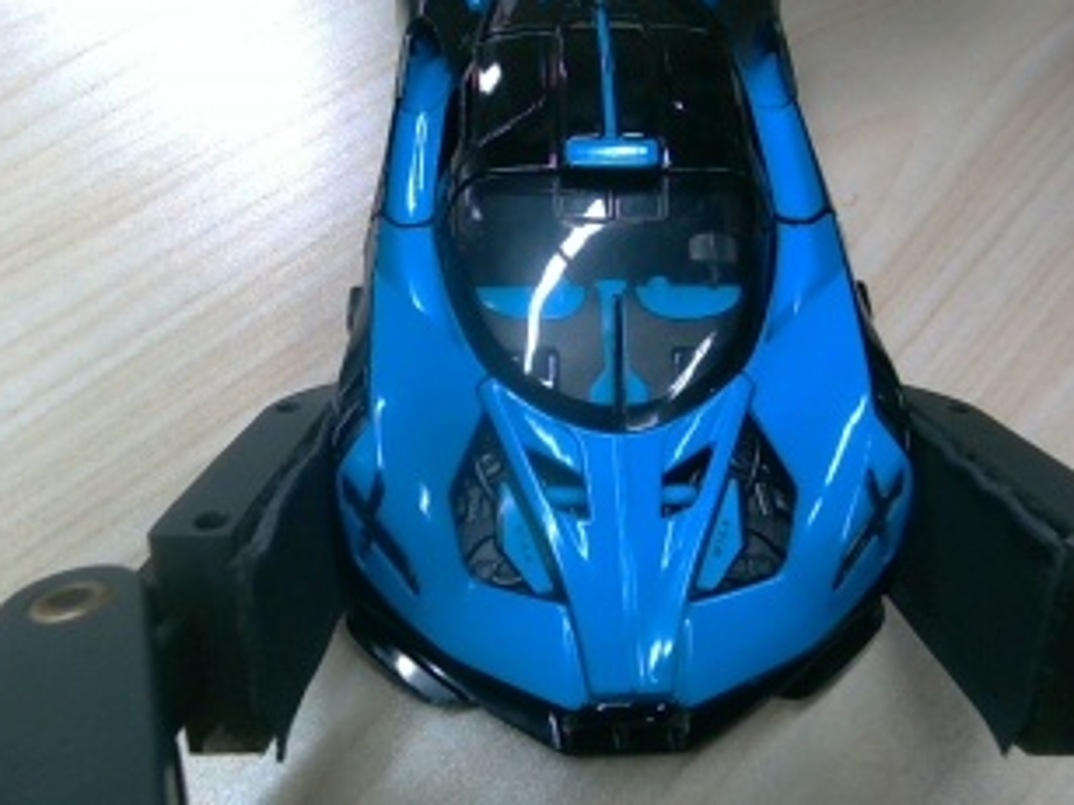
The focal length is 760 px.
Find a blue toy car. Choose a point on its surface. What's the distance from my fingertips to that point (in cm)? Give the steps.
Where the fingertips would meet: pixel (600, 436), depth ≈ 11.4 cm
Blue toy car: pixel (624, 470), depth ≈ 7.7 cm
Ahead = object depth − fingertip depth = 7.7 − 11.4 = -3.7 cm
Right of the fingertips ≈ -0.1 cm
Down from the fingertips ≈ 0.1 cm
Total distance = √(ahead² + right² + down²) = √((-3.7)² + (-0.1)² + 0.1²) = 3.7 cm
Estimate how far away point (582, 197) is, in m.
0.086
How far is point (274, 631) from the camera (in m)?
0.066
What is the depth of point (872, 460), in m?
0.077
